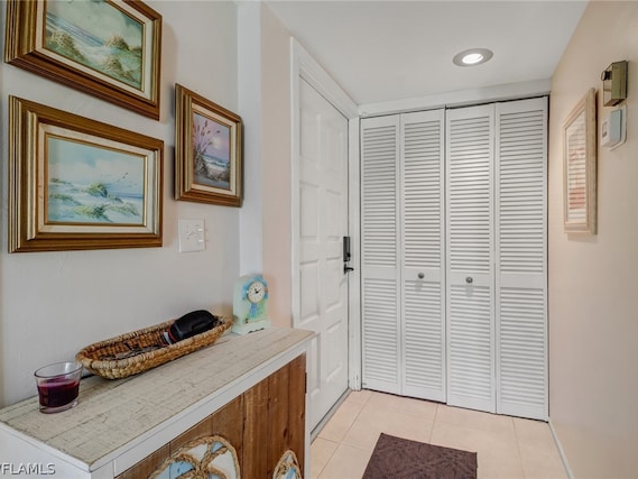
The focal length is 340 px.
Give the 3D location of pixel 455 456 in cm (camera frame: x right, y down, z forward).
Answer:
(78, 123, 187)

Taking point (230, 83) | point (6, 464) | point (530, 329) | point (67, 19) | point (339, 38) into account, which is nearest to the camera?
point (6, 464)

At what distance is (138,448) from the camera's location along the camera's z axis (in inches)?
26.0

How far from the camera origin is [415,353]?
2.53 meters

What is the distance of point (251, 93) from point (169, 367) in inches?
44.8

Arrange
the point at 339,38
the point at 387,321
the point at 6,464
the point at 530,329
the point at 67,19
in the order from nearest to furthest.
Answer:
the point at 6,464, the point at 67,19, the point at 339,38, the point at 530,329, the point at 387,321

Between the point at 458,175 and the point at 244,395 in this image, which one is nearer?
the point at 244,395

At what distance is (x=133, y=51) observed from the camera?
3.48 feet

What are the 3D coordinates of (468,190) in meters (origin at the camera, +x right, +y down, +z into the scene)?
(1.07, -0.35, 2.35)

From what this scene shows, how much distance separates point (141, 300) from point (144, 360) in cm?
26

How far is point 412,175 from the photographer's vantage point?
8.22 feet

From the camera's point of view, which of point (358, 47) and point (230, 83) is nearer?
point (230, 83)

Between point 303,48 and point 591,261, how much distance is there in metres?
1.73

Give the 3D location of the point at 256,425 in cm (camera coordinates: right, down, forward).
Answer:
(-18, 55, 100)

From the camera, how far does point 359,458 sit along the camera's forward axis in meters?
1.89

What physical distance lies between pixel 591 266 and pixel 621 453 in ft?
2.26

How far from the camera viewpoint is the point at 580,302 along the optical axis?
152 centimetres

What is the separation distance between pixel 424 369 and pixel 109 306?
7.21 feet

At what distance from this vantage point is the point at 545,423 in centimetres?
216

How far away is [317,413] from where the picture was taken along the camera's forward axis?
7.11 ft

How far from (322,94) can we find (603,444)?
2.22m

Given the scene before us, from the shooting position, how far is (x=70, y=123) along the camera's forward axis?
886 mm

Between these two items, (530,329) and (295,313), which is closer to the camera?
(295,313)
